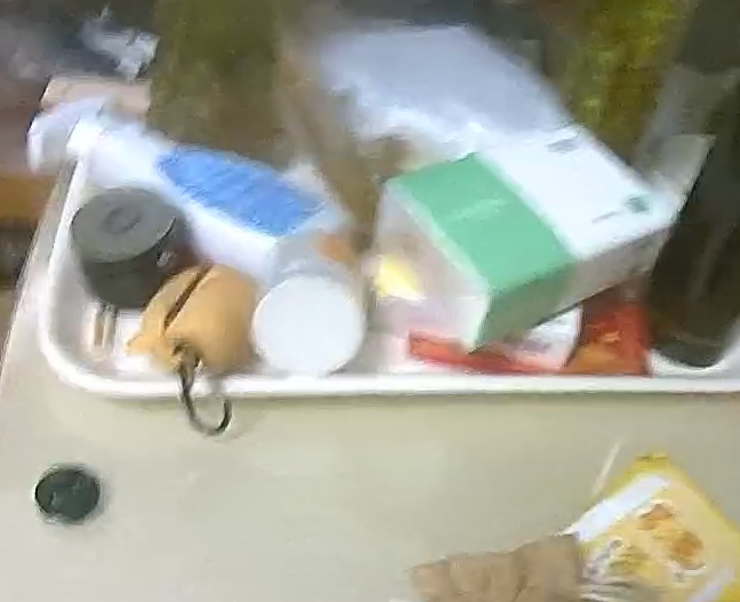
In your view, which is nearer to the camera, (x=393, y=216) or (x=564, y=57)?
(x=393, y=216)

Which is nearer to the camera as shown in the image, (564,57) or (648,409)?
(648,409)

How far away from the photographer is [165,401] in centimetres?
41.3

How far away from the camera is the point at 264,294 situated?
393 mm

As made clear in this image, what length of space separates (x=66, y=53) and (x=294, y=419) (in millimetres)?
447

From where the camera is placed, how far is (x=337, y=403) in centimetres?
42.7

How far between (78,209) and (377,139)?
0.177 meters

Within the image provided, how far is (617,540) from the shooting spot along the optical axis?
32.5 centimetres

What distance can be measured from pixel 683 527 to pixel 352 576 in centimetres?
14.6

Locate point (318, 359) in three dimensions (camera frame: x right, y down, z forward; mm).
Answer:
(-25, 28, 407)

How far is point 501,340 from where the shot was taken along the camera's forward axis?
0.451 meters

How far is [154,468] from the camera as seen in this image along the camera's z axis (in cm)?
38.2

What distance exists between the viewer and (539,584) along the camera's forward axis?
288 millimetres

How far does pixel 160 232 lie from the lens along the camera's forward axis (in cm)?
43.6

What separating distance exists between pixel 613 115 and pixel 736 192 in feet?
0.415

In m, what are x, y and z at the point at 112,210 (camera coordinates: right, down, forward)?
(-0.141, -0.052, 0.446)

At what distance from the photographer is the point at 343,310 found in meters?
0.398

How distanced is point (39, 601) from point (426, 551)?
0.568 ft

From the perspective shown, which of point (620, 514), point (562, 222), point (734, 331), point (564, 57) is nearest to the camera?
point (620, 514)

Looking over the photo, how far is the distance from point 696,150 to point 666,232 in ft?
0.920

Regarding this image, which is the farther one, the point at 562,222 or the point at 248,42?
the point at 248,42

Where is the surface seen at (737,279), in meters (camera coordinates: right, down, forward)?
(0.207, -0.017, 0.449)

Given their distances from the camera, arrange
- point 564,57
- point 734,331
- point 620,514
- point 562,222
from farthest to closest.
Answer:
point 564,57 → point 734,331 → point 562,222 → point 620,514
